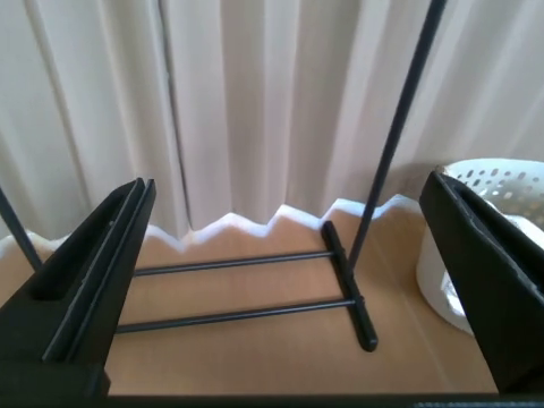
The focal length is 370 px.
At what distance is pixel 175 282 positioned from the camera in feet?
3.41

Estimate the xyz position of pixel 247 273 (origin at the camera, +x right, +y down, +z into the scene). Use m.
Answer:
(-0.070, 0.200, 1.076)

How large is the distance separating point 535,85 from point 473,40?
27.7 centimetres

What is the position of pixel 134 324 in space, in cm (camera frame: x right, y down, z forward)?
(-34.8, 30.5, 93.1)

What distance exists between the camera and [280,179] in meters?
1.14

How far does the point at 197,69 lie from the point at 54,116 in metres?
0.34

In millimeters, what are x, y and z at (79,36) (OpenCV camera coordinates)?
(-381, -332, 723)

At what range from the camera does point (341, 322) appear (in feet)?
3.22

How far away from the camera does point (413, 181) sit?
1265 mm

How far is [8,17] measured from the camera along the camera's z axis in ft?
2.19

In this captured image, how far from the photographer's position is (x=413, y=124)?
105.1 cm

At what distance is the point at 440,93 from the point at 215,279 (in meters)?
0.81

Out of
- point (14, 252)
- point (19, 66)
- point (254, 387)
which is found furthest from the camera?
point (14, 252)

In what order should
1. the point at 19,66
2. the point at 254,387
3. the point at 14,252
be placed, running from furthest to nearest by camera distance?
1. the point at 14,252
2. the point at 254,387
3. the point at 19,66

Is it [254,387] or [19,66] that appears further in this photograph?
[254,387]

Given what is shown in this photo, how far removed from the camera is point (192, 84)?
825 mm

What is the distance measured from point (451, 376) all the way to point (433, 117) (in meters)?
0.69

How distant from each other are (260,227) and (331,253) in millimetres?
246

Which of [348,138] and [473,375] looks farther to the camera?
[348,138]

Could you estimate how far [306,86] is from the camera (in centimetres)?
94.5

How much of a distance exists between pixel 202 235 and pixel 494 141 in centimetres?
96.4

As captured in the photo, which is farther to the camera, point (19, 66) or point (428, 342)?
point (428, 342)

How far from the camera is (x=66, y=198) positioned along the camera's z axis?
1000 millimetres
